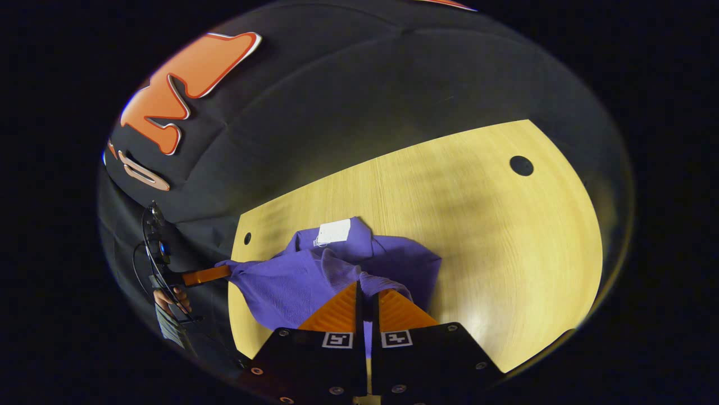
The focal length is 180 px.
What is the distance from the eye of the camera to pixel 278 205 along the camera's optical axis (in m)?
0.550

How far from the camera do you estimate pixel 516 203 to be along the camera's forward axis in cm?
22.4

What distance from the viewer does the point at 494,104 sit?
0.233 m

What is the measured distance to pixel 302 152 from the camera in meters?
0.365

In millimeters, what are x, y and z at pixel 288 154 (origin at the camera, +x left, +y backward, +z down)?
(161, -364, -134)

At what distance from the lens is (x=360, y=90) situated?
0.226 meters

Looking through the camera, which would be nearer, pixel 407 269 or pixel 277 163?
pixel 407 269

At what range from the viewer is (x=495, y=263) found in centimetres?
20.6

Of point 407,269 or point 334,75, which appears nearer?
point 334,75

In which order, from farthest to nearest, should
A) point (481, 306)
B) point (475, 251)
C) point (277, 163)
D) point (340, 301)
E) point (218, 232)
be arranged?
1. point (218, 232)
2. point (277, 163)
3. point (475, 251)
4. point (481, 306)
5. point (340, 301)

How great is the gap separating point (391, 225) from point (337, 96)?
0.892 ft

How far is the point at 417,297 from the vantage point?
0.768ft

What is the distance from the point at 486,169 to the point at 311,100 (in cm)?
34.1

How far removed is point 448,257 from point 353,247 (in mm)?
170

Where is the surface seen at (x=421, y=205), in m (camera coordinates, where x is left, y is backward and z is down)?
(-0.111, -0.319, -0.005)

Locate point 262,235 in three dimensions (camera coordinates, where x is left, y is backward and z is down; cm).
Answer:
(32.0, -52.2, 10.2)

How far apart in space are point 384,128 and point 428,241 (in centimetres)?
25.2

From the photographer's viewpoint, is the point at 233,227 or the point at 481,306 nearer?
the point at 481,306

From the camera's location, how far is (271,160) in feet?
1.206

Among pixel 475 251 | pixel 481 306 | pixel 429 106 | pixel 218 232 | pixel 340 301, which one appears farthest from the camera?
pixel 218 232

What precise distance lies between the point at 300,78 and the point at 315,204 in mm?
344

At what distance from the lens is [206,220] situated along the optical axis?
62.3 centimetres

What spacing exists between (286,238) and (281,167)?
0.213 metres
